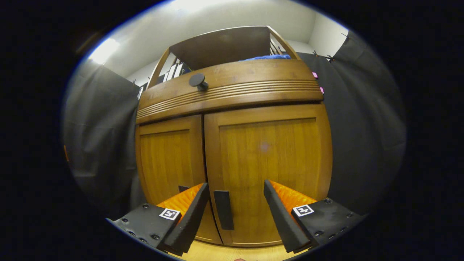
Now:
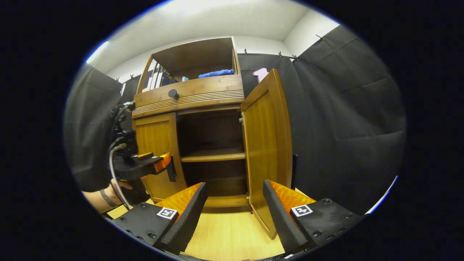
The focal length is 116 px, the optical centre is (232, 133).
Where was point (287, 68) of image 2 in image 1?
[327, 69]
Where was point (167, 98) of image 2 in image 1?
[188, 89]
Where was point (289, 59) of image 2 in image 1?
[325, 59]
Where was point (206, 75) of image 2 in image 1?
[250, 59]
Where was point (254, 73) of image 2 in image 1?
hidden
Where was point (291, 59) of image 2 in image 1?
[327, 59]
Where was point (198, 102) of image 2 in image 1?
[244, 96]
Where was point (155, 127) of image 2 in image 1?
[166, 138]
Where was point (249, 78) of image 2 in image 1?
hidden
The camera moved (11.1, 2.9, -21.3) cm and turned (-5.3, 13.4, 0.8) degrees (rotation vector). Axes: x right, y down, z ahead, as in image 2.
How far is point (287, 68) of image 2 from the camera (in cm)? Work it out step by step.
Same point in image 1: (327, 69)
Lens distortion: too large to triangulate
Depth by eye ≈ 93.5 cm
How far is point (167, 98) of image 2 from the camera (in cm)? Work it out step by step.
Same point in image 1: (188, 89)
Lens distortion: too large to triangulate
Depth by eye ≈ 44.2 cm
